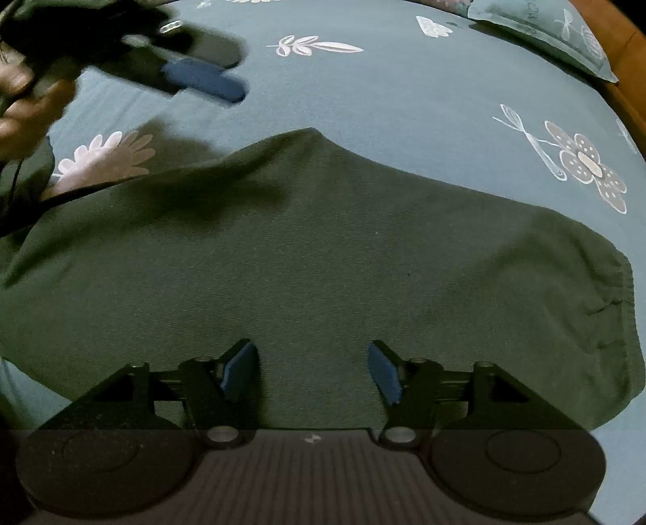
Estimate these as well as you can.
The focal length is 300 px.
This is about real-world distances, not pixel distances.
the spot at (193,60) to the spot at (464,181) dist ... 8 inches
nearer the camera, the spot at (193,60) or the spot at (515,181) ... the spot at (193,60)
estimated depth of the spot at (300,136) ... 8 inches
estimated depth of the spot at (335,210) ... 7 inches
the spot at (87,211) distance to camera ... 7 inches
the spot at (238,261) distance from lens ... 7 inches
